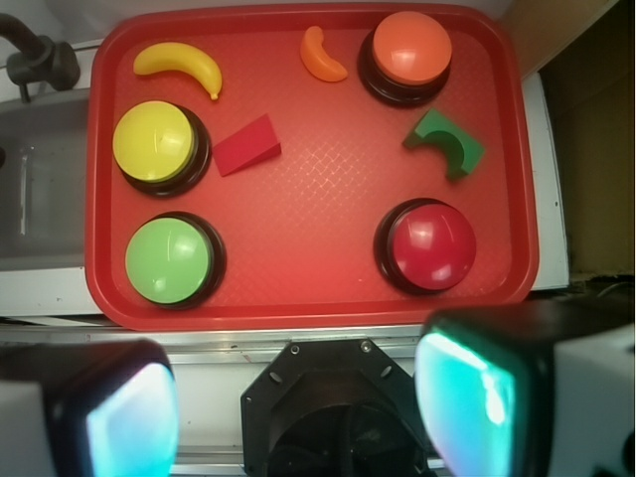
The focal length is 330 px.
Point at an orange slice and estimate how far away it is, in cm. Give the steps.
Location: (323, 55)
Opposite edges: (304, 33), (334, 82)
Span in pixels = √((334 − 304)² + (82 − 33)²) = 57 px
Real span ≈ 5.6 cm
Distance = focal length × real span ÷ span in pixels = 330 × 5.6 ÷ 57 = 32.4 cm
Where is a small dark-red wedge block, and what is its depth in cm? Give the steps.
Location: (246, 146)
Opposite edges: (214, 157), (275, 133)
Span in pixels = √((275 − 214)² + (157 − 133)²) = 66 px
Real span ≈ 6.2 cm
Distance = focal length × real span ÷ span in pixels = 330 × 6.2 ÷ 66 = 31.0 cm
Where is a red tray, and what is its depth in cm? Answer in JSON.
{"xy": [318, 269], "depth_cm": 30.2}
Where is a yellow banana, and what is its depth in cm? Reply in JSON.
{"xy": [181, 67], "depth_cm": 30.1}
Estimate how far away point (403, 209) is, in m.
0.29
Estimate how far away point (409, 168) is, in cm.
31.0
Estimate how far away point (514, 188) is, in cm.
30.5
